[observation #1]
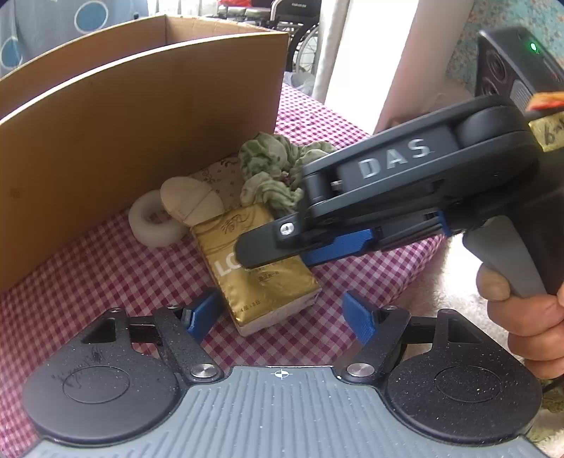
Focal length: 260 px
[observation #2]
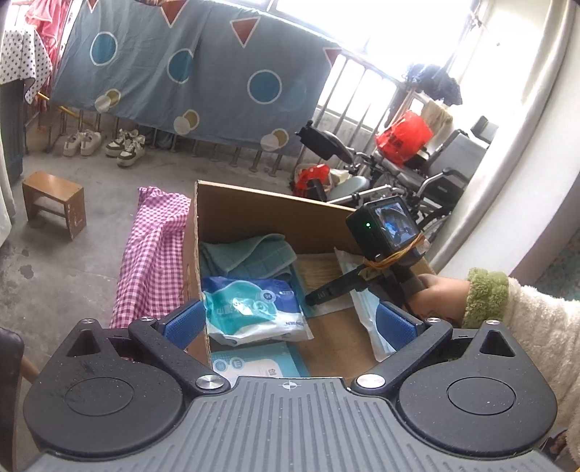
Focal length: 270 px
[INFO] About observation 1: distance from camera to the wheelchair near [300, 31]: 92 centimetres
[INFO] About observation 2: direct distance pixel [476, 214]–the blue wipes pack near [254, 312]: 105 centimetres
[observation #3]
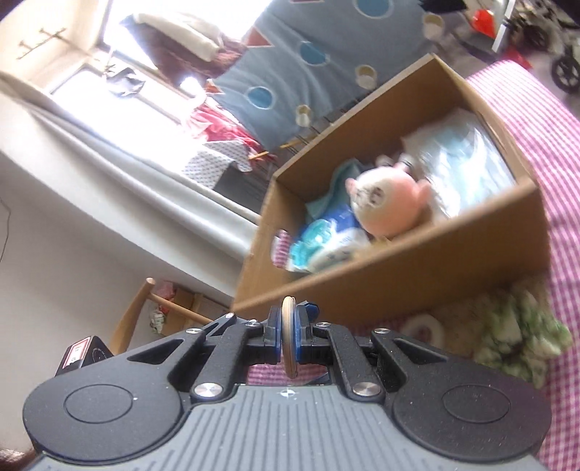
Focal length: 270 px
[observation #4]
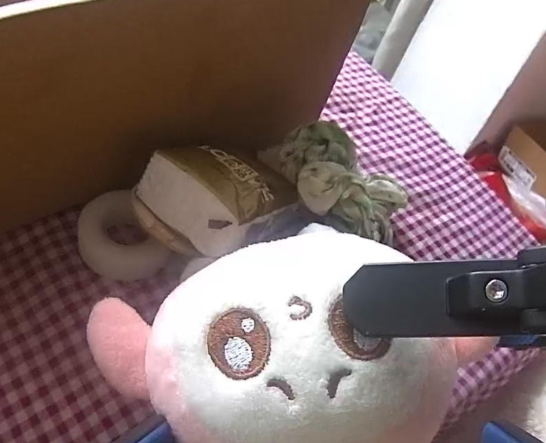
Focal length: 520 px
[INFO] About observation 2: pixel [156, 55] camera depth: 111 centimetres
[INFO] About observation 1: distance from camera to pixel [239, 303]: 12 centimetres
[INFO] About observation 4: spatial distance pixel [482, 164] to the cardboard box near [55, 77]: 98 centimetres
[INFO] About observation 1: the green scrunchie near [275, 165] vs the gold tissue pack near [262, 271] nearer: the gold tissue pack
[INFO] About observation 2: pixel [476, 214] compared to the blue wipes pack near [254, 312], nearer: the blue wipes pack near [254, 312]
